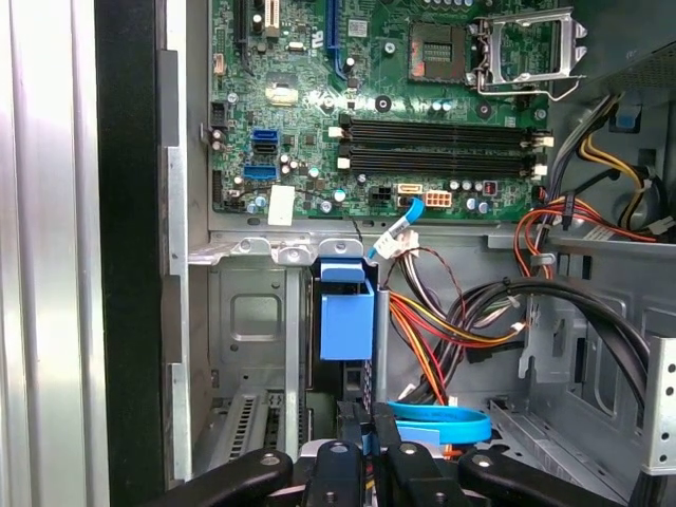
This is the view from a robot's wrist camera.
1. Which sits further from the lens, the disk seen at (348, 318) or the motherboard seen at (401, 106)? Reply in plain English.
Of the motherboard seen at (401, 106) and the disk seen at (348, 318), the camera is farther from the motherboard.
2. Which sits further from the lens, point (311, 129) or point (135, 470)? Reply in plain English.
Of point (135, 470) and point (311, 129), the camera is farther from point (311, 129).
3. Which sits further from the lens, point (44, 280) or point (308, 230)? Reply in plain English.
Of point (308, 230) and point (44, 280), the camera is farther from point (308, 230).
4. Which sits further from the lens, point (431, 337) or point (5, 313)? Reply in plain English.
Of point (5, 313) and point (431, 337), the camera is farther from point (431, 337).
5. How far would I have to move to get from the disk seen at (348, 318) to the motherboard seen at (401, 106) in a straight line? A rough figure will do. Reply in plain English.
The direct distance between the disk seen at (348, 318) and the motherboard seen at (401, 106) works out to 19 cm.
